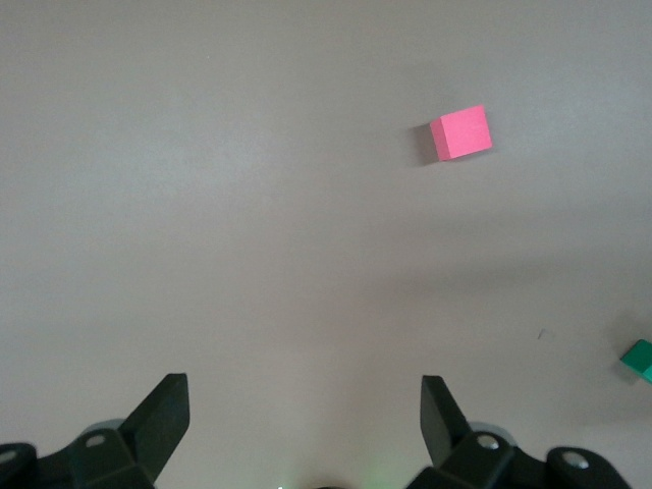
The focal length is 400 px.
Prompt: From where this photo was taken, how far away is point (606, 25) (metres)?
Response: About 0.565 metres

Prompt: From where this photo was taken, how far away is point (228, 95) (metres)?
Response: About 0.584 metres

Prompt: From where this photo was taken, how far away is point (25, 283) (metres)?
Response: About 0.634 metres

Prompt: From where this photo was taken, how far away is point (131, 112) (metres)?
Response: About 0.589 metres

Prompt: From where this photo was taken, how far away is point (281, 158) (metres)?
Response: About 0.599 metres

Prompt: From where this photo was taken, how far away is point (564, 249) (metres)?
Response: About 0.619 metres

